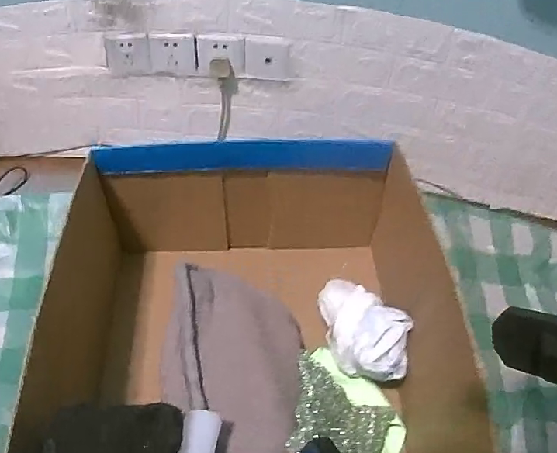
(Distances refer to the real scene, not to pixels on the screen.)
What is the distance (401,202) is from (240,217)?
0.127 metres

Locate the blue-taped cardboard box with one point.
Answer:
[21, 380]

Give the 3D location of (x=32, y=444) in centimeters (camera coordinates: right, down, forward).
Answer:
(-11.5, 10.4, 18.9)

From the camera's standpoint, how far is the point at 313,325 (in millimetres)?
356

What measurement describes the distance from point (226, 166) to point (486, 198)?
840 mm

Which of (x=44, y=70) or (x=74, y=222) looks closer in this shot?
(x=74, y=222)

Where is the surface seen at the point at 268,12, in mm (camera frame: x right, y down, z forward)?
(5, -365, 758)

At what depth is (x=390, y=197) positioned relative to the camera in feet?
1.146

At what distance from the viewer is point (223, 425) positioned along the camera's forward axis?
226 millimetres

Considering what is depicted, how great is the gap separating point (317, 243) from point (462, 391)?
20.0 cm

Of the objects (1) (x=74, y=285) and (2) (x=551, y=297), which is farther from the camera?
(2) (x=551, y=297)

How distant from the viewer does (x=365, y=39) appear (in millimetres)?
784

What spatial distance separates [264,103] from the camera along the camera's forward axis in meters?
0.892

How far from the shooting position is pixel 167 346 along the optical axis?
10.06 inches

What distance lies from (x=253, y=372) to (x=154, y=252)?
0.177 m

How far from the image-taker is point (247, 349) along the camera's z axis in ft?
0.866

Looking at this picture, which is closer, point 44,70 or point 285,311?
point 285,311

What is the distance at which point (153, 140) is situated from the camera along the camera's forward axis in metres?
0.956
